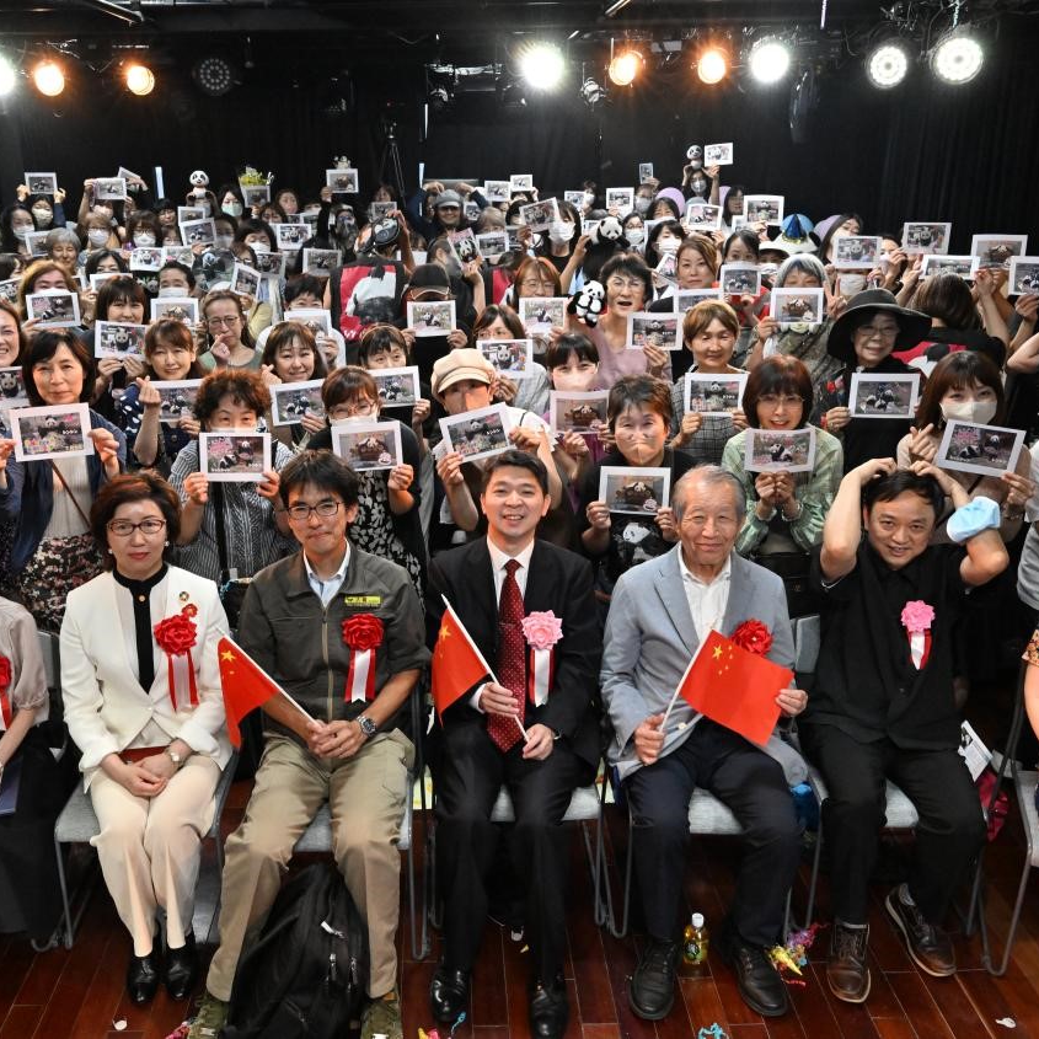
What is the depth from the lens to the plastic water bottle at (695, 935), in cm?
331.4
